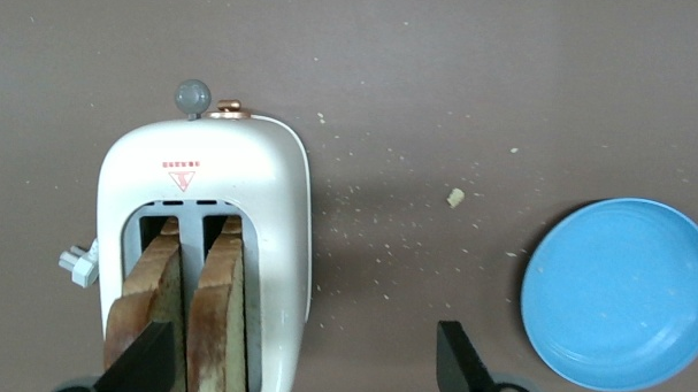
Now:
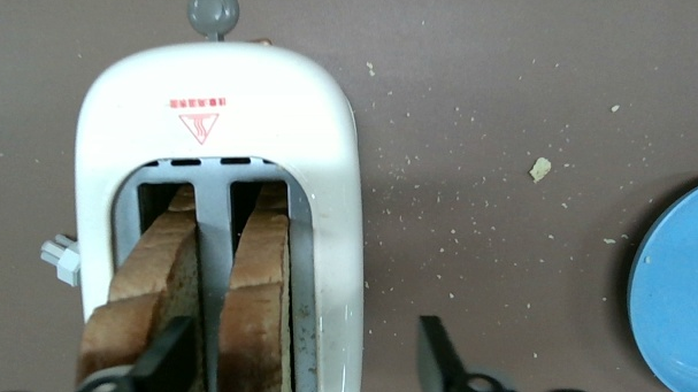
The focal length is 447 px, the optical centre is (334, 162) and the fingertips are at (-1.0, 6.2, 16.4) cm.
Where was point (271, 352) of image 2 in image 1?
[219, 325]
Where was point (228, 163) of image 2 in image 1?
[201, 204]
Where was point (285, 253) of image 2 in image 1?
[238, 265]
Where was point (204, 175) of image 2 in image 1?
[185, 211]
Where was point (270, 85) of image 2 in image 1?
[230, 152]
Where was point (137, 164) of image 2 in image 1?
[139, 204]
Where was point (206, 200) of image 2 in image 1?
[186, 228]
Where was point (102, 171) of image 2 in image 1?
[116, 209]
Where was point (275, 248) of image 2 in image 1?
[228, 262]
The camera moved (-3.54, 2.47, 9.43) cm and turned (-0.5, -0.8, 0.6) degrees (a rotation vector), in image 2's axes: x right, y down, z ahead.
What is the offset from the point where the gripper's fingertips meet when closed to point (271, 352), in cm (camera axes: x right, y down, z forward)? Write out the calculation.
In image 1: (219, 325)
Lens distortion: small
With the camera's turn undone = (219, 325) rotated by (0.5, 0.8, -0.6) degrees = (228, 321)
Shift in x = 228 - 271 = -43 px
Pixels from centre = 228 - 334 = -106 px
Depth = (focal length * move right - pixels from centre * move ahead) / shift = (447 * (-3.54) - (-106) * 9.43) / (-43) = (-1582.38 - (-999.58)) / (-43) = -582.8 / (-43) = 13.6 cm
Right of the camera = (x - centre x) * depth / focal length = (271 - 334) * 13.6 / 447 = -1.9 cm
Down from the camera = (y - centre y) * depth / focal length = (352 - 162) * 13.6 / 447 = 5.8 cm
Offset = (right, down, depth) - fingertips = (-1.9, 5.8, 13.6) - (-1.0, 6.2, 16.4) = (-0.9, -0.4, -2.8) cm
Would closing now pinch that exact spot? maybe
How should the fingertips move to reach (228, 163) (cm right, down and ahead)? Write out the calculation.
In image 1: (201, 204)
Lens distortion: small
With the camera's turn undone = (201, 204) rotated by (0.5, 0.8, -0.6) degrees = (208, 201)
Shift in y = 201 - 163 = 38 px
Pixels from centre = 201 - 162 = 39 px
Depth = (focal length * move down - pixels from centre * move ahead) / shift = (447 * 2.47 - 39 * 9.43) / 38 = (1104.09 - 367.77) / 38 = 736.32 / 38 = 19.4 cm
Right of the camera = (x - centre x) * depth / focal length = (228 - 334) * 19.4 / 447 = -4.6 cm
Down from the camera = (y - centre y) * depth / focal length = (163 - 162) * 19.4 / 447 = 0.0 cm
Offset = (right, down, depth) - fingertips = (-4.6, 0.0, 19.4) - (-1.0, 6.2, 16.4) = (-3.6, -6.2, 3.0) cm
Would closing now pinch that exact spot? no
